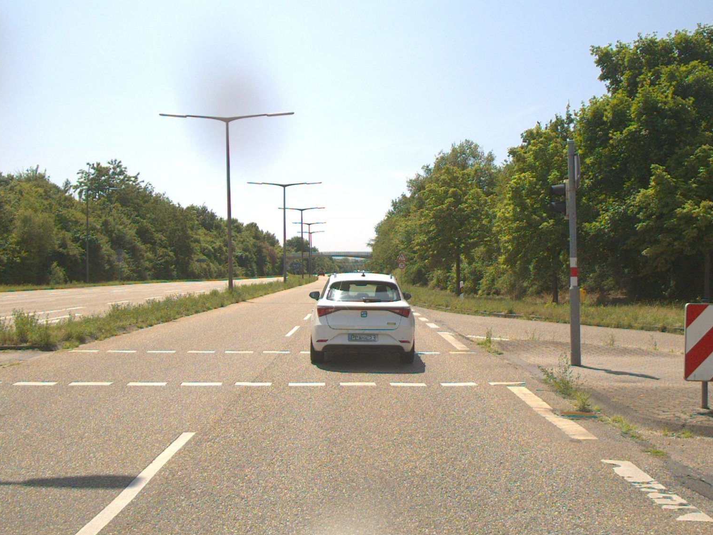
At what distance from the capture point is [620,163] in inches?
1240

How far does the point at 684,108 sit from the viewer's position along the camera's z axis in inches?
1146

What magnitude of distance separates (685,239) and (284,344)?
60.4ft

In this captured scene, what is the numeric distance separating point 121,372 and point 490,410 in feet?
18.4

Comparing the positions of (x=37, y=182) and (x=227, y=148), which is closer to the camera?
(x=227, y=148)

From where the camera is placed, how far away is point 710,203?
26120mm

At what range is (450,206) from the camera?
134 ft

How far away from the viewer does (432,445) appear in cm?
675

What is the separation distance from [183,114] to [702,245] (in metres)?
25.1

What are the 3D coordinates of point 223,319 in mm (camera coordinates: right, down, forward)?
(-3960, 1478, 22922)

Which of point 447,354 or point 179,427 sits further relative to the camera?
point 447,354

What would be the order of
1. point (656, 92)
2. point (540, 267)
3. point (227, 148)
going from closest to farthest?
point (656, 92), point (540, 267), point (227, 148)

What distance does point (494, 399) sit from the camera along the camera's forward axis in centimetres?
916

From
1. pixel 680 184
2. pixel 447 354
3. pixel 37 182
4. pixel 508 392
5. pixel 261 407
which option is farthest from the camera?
pixel 37 182

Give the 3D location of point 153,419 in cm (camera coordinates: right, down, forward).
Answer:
(-204, 146, 775)

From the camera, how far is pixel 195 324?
20926mm

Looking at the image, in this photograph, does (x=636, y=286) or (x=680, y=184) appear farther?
(x=636, y=286)

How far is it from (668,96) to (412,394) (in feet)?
80.3

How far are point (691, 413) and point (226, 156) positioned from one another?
1325 inches

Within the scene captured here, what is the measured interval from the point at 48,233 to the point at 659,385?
198 feet

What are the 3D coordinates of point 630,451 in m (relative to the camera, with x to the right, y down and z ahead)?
(2.30, 1.48, 6.39)

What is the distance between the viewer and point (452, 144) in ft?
260

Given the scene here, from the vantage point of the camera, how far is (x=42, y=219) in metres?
61.8
